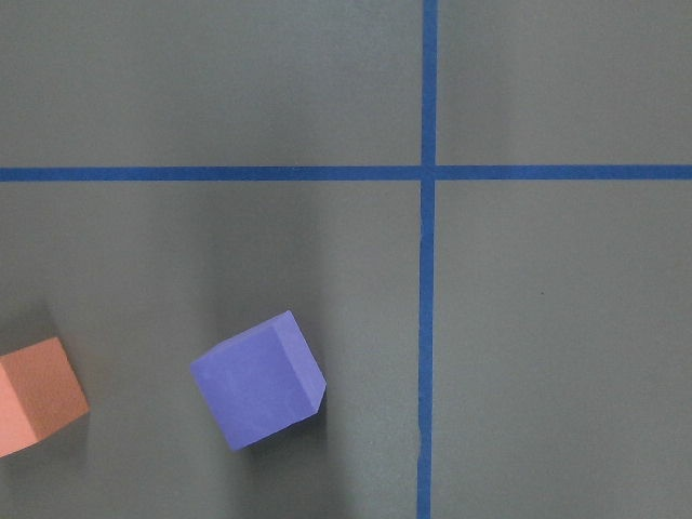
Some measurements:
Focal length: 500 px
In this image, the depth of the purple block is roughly 12.1 inches.
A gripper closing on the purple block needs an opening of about 3.0 inches.
